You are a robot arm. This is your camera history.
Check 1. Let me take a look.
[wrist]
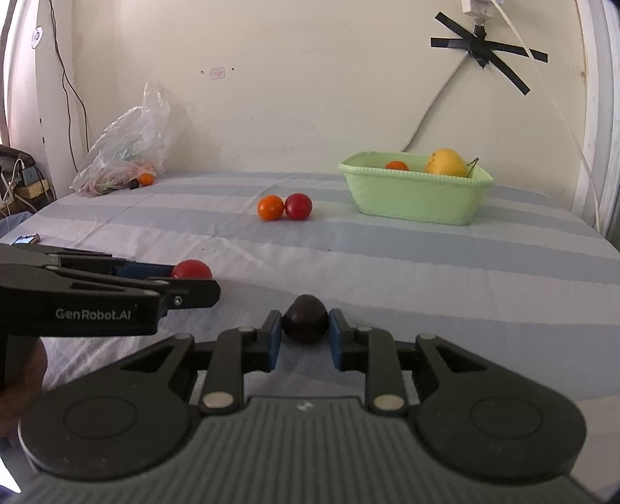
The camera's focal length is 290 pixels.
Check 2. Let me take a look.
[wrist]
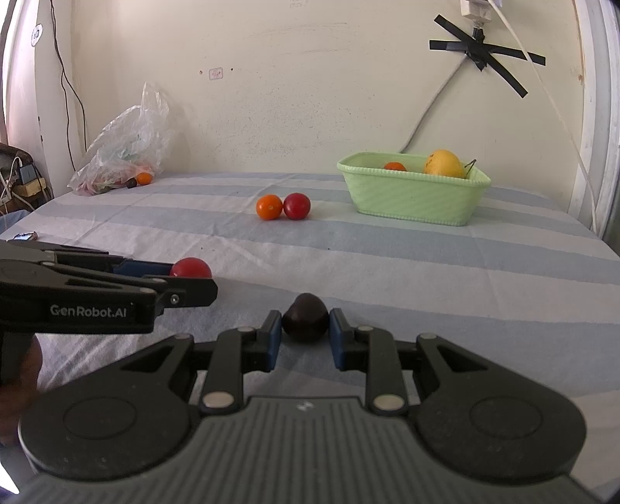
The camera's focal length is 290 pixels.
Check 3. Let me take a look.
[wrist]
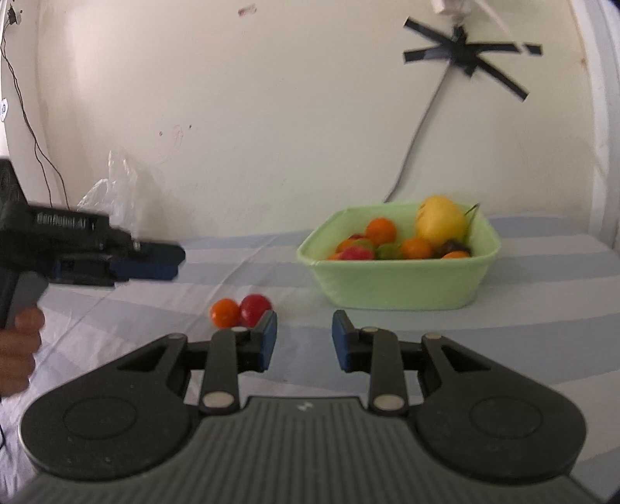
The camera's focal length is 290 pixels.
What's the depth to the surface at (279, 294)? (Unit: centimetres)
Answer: 29.2 cm
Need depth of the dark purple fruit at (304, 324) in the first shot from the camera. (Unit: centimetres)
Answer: 13.7 cm
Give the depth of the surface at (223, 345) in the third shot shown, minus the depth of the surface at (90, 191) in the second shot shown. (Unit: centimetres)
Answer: -40.9 cm
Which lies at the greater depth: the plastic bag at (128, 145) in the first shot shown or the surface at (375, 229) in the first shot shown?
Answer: the plastic bag at (128, 145) in the first shot shown
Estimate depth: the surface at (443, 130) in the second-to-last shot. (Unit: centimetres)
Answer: 43.2 cm
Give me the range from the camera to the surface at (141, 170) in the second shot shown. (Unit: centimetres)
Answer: 53.6 cm
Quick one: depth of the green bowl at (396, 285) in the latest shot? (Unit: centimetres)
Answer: 21.2 cm
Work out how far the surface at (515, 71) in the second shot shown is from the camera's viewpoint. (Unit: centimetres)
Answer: 32.9 cm
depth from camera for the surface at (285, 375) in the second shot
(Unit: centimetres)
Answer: 13.7 cm
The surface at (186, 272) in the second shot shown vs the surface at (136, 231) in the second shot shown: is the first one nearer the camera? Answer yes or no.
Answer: yes
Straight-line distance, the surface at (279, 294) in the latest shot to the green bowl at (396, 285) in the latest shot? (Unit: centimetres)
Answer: 12.5 cm
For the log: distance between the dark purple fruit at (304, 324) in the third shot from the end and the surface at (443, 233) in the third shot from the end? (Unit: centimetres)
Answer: 19.2 cm
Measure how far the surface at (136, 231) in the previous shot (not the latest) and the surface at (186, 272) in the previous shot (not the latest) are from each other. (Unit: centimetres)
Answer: 17.8 cm
